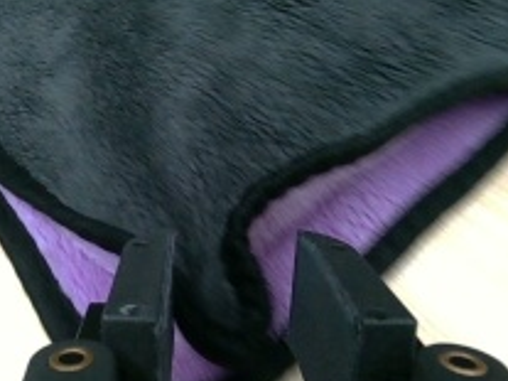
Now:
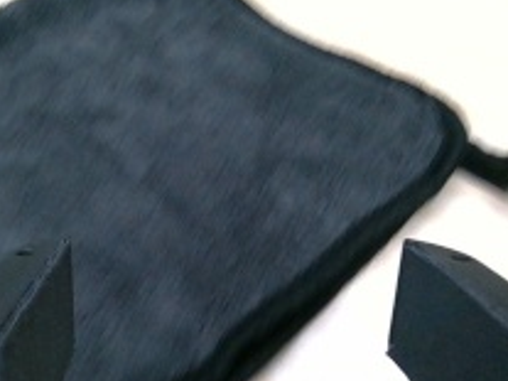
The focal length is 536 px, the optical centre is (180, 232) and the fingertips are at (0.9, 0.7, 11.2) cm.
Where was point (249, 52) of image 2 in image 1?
out of view
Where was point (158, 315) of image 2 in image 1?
[500, 21]
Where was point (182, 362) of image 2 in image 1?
out of view
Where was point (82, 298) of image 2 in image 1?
[412, 11]
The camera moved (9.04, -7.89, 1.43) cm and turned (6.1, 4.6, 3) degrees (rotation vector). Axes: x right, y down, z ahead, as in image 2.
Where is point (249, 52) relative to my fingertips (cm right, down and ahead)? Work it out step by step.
Match in image 1: out of view, so can't triangulate
Depth ~ 23.7 cm
Right of the camera = (x - centre x) * depth / focal length = (249 - 180) * 23.7 / 536 = 3.1 cm
Down from the camera = (y - centre y) * depth / focal length = (52 - 232) * 23.7 / 536 = -8.0 cm
From the fingertips = (right, down, depth) - fingertips = (3.1, -8.0, 23.7) - (0.9, 0.7, 11.2) = (2.2, -8.7, 12.5) cm
Would closing now pinch that exact spot? no
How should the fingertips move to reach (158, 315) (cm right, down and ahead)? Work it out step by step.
Match in image 1: (500, 21)
Lens distortion: small
Without the rotation = (500, 21) rotated by (-6.1, -4.6, -3) degrees = (425, 78)
Parallax in x = 425 - 158 = 267 px
Pixels from centre = 425 - 180 = 245 px
Depth = (focal length * move right - pixels from centre * move ahead) / parallax = (536 * 9.04 - 245 * 1.43) / 267 = (4845.44 - 350.35) / 267 = 4495.09 / 267 = 16.8 cm
Right of the camera = (x - centre x) * depth / focal length = (158 - 180) * 16.8 / 536 = -0.7 cm
Down from the camera = (y - centre y) * depth / focal length = (315 - 232) * 16.8 / 536 = 2.6 cm
From the fingertips = (right, down, depth) - fingertips = (-0.7, 2.6, 16.8) - (0.9, 0.7, 11.2) = (-1.6, 1.9, 5.6) cm
Would closing now pinch that exact spot? no
